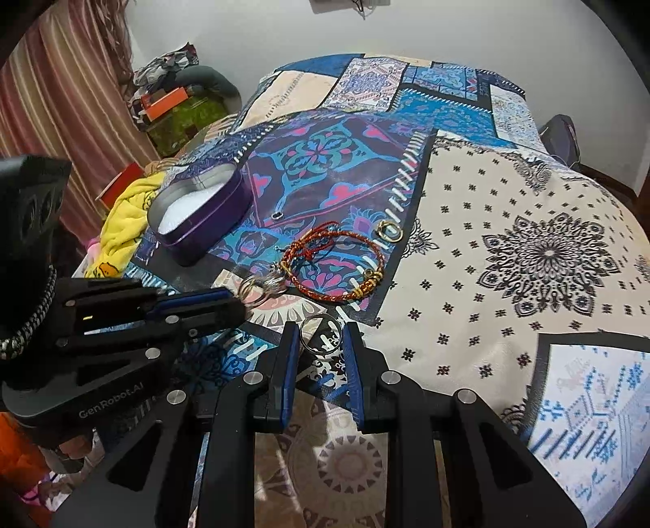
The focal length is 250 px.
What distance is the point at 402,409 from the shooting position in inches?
2.47

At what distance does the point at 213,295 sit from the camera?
0.142 metres

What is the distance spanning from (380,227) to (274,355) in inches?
5.00

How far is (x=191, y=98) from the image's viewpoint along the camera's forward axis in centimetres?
119.0

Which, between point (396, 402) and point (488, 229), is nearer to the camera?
point (396, 402)

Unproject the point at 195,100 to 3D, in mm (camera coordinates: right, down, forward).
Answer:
(-793, -1097, 1227)

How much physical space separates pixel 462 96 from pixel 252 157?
52.2cm

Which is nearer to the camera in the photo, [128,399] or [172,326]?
[128,399]

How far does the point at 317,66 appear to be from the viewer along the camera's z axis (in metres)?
0.552

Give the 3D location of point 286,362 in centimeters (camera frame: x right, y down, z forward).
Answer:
(-1.1, 3.4, 8.8)

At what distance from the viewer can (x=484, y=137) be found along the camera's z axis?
0.318 metres

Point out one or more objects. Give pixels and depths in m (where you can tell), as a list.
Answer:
- purple heart-shaped tin [199,215]: 0.175 m
- patchwork bedspread [488,252]: 0.146 m
- thin silver ring [320,335]

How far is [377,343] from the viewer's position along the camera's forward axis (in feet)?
0.421

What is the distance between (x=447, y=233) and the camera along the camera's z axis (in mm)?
166

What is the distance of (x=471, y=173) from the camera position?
0.576 ft

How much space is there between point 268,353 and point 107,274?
0.495 metres

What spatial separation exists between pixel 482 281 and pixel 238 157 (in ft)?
0.952

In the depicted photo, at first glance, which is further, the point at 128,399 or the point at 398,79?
the point at 398,79
